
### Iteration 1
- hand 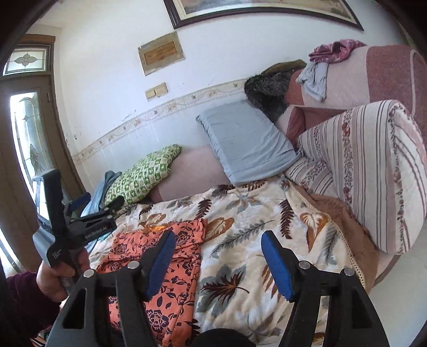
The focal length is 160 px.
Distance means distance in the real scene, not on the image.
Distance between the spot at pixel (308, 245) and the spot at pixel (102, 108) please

~162.8 centimetres

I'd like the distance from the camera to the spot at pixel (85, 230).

~15.7 centimetres


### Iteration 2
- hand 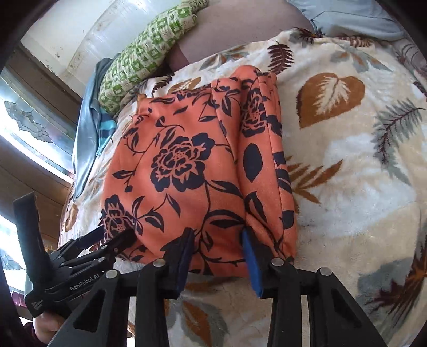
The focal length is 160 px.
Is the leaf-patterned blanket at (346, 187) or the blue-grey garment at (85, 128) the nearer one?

The leaf-patterned blanket

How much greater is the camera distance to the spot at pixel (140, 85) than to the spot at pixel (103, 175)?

~10.5 centimetres

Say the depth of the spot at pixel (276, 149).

~12.3 centimetres

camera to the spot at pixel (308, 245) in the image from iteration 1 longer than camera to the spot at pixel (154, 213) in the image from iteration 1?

No

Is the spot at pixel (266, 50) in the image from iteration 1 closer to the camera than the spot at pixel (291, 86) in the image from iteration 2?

No

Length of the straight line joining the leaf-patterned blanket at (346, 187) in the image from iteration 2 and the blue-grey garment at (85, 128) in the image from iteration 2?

~79.4 centimetres

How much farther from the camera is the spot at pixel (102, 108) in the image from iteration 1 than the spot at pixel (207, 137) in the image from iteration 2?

88.7 centimetres

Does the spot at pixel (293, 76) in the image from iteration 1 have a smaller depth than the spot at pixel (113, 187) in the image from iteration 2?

No

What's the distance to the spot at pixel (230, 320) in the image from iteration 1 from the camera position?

~28.6 centimetres

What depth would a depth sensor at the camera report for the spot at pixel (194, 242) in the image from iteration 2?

~12.0 centimetres

